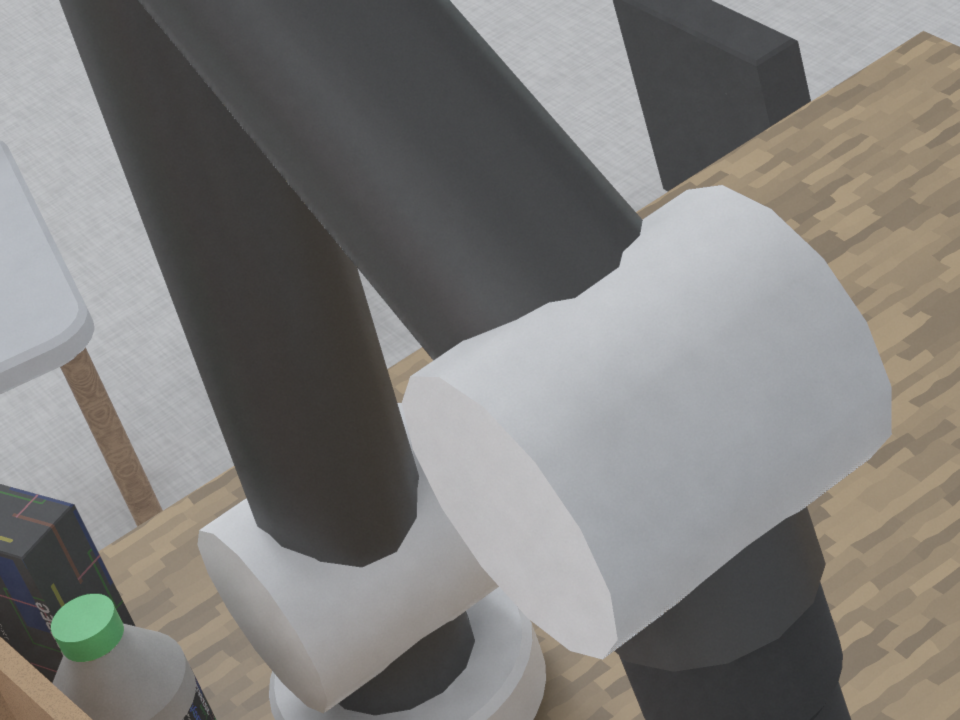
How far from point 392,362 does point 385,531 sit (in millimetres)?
1640

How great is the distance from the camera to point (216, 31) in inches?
29.70

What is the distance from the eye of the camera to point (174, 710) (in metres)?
1.08

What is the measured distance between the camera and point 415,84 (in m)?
0.73

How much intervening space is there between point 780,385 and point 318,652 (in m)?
0.42

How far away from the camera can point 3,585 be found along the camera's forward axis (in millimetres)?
1114

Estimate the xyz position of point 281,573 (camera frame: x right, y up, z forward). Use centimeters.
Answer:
(-8.8, -9.5, 105.4)

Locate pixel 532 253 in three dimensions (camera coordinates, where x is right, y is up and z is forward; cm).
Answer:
(1.6, 3.2, 70.7)

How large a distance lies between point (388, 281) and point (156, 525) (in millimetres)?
635

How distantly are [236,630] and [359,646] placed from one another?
201 mm

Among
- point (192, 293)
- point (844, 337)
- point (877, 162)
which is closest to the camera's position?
point (844, 337)

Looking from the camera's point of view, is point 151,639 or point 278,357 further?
point 151,639

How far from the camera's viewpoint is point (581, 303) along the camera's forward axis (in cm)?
69.8

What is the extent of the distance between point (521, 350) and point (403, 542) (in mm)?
395

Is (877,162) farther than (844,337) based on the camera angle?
Yes

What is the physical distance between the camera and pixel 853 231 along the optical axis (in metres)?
1.38

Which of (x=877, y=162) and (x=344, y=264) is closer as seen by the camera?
(x=344, y=264)

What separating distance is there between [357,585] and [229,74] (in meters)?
0.36

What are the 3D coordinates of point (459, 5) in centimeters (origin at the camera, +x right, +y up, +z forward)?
(-2.8, 49.2, 329.5)

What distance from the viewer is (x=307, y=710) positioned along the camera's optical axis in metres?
1.14

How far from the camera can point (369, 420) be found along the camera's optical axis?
3.341 feet

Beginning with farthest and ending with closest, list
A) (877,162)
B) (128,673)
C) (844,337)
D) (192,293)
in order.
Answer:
(877,162) > (128,673) > (192,293) > (844,337)

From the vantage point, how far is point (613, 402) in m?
0.67
